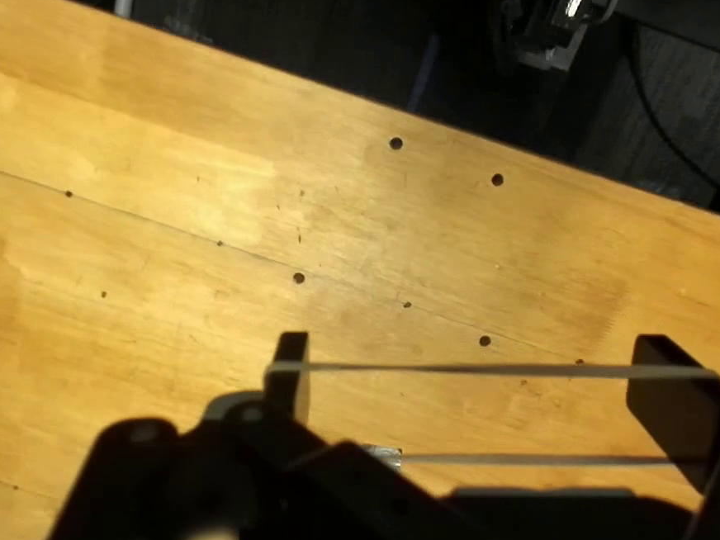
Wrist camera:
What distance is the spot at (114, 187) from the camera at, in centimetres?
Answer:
47.7
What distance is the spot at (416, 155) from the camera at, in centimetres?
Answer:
44.8
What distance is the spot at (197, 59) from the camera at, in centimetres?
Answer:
43.9
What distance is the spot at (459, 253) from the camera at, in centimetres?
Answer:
47.0
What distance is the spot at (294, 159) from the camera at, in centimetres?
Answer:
45.7
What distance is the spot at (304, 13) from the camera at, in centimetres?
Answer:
127.5
